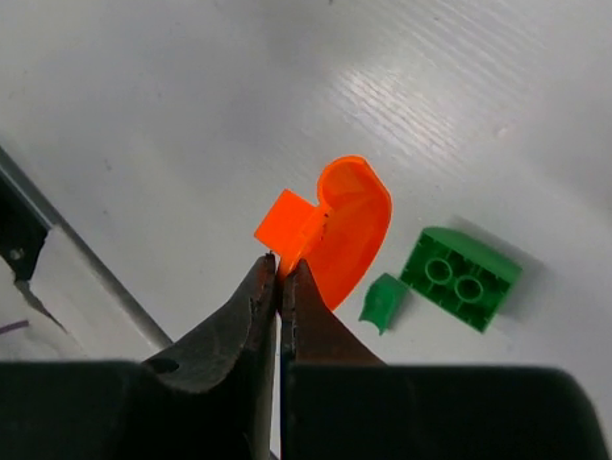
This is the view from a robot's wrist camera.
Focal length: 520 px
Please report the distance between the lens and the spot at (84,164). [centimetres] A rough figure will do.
41
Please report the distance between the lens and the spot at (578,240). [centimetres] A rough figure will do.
23
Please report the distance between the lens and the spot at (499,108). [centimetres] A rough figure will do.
23
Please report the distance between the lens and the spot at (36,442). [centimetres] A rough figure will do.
3
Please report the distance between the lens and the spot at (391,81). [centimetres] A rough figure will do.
26
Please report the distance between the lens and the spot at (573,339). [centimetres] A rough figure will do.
25
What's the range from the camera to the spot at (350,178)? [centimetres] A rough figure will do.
14
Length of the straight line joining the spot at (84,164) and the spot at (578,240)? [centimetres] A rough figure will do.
36
